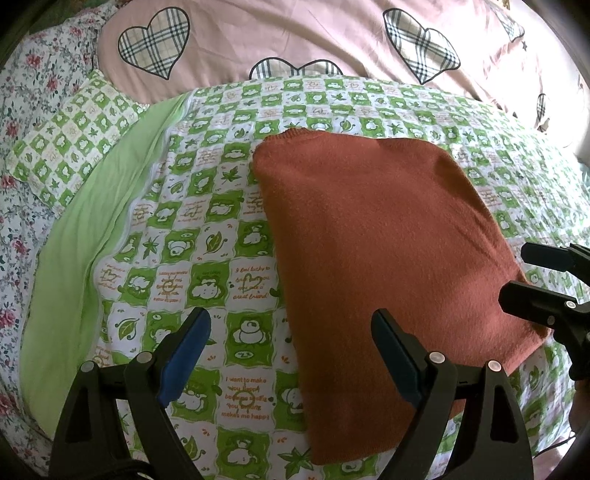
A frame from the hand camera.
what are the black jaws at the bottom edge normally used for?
gripping and picking things up
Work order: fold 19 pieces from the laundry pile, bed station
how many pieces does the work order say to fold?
19 pieces
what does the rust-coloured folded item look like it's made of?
It looks like a soft, fleecy fabric.
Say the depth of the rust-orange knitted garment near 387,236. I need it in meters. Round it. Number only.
0.16
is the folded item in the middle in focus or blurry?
It's reasonably sharp and in focus.
